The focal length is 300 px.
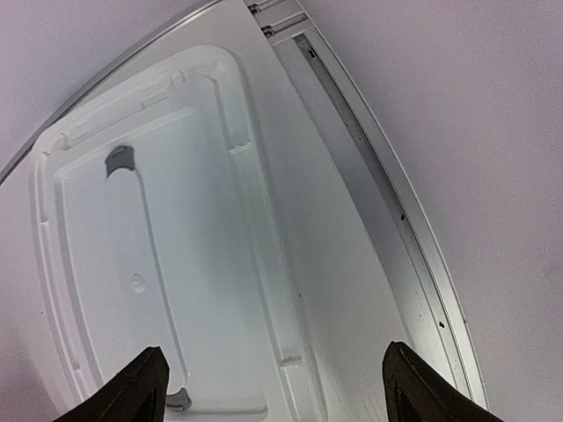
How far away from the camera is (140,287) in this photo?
7.68 inches

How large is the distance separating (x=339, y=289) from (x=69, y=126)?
0.815 feet

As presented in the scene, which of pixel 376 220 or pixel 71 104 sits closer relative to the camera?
pixel 376 220

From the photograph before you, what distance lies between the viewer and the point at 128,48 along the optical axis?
235mm

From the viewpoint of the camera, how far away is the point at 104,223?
206 mm

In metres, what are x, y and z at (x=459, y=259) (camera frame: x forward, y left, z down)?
(0.142, -0.100, 0.026)

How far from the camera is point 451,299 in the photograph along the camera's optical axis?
0.158 meters

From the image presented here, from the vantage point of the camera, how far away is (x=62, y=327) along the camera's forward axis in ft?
0.698

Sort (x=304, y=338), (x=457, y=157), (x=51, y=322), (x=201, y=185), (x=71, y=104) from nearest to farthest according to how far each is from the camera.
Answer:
(x=457, y=157)
(x=304, y=338)
(x=201, y=185)
(x=51, y=322)
(x=71, y=104)

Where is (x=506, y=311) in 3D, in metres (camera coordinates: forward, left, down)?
(0.105, -0.106, 0.046)

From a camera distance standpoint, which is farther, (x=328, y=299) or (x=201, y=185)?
(x=201, y=185)

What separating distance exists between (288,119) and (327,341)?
136 millimetres

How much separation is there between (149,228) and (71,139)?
0.115 meters

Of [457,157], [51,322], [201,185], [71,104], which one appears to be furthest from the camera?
[71,104]

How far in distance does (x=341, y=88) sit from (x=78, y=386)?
0.332 metres

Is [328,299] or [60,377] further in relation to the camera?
[60,377]

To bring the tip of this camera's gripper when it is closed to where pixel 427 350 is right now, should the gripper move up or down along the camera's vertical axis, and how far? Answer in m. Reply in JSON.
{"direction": "down", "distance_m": 0.033}

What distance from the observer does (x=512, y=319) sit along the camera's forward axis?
0.102 m

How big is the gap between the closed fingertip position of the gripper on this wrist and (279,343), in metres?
0.079

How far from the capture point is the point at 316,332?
6.55 inches

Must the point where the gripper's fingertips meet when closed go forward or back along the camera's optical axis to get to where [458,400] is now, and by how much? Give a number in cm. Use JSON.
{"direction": "back", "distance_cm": 3.7}

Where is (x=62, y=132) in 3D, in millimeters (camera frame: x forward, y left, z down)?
(213, 186, -69)

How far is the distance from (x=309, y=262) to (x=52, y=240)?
0.222 meters

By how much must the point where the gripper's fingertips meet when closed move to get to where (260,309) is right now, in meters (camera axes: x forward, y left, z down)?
(0.079, 0.008, 0.006)

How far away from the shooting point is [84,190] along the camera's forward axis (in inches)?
8.36

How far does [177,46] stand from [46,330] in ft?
0.950

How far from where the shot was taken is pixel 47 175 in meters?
0.220
